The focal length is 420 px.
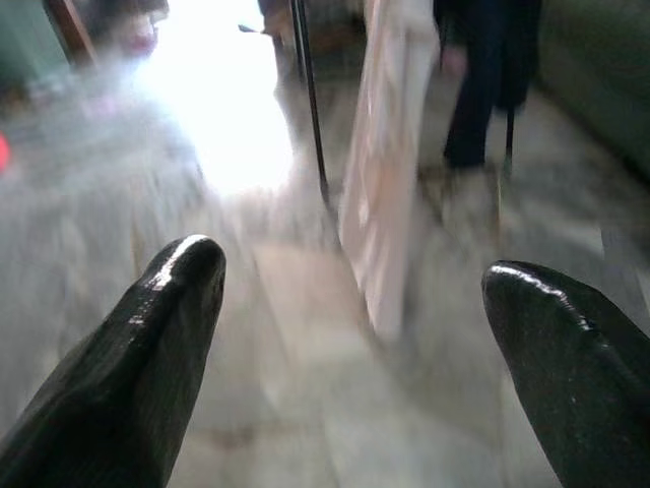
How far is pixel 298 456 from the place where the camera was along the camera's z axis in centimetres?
77.3

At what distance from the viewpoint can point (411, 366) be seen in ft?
2.83

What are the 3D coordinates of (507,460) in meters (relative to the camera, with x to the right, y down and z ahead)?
(0.326, 0.396, 0.753)

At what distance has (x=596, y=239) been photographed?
1.06 metres

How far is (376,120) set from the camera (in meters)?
0.64

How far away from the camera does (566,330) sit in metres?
0.07

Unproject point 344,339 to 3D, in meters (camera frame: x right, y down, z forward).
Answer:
(0.035, 0.210, 0.909)

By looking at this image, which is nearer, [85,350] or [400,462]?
[85,350]

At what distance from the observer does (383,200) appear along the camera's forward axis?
0.72 metres

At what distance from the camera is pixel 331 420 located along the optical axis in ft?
2.65

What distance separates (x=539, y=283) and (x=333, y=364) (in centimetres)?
83.0

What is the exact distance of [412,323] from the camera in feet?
3.04

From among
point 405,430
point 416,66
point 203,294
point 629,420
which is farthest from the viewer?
point 405,430

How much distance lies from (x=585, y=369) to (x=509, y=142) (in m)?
1.27

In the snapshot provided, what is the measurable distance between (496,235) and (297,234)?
53.2 cm

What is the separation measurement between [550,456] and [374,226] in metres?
0.71

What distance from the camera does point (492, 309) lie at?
0.10 metres

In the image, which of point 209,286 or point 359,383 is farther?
point 359,383

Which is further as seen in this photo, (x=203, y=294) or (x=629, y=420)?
(x=203, y=294)

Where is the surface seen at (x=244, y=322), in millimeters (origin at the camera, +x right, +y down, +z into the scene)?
(-193, 182, 951)

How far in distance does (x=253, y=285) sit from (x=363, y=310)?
0.913ft

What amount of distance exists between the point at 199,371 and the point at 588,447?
0.235ft

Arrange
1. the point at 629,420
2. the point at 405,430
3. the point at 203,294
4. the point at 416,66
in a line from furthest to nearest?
1. the point at 405,430
2. the point at 416,66
3. the point at 203,294
4. the point at 629,420
